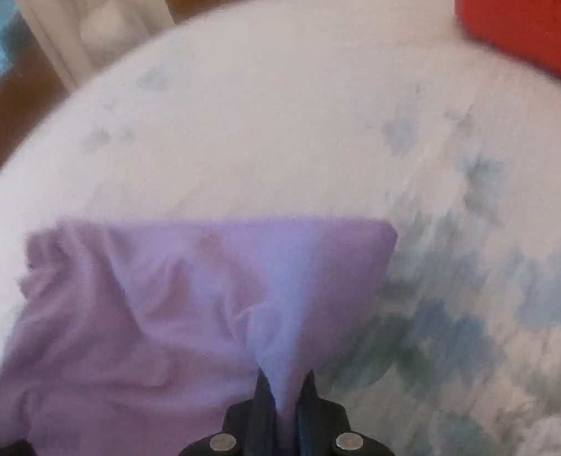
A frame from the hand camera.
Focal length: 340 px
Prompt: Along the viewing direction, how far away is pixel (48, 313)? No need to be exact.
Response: 17 cm

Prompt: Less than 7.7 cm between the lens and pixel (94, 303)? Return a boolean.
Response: false

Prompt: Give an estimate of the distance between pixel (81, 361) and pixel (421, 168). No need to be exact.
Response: 23 cm

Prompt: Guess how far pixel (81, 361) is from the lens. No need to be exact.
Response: 16 cm

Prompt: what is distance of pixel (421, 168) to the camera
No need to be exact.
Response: 19 cm

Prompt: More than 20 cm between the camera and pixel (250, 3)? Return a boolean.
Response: true

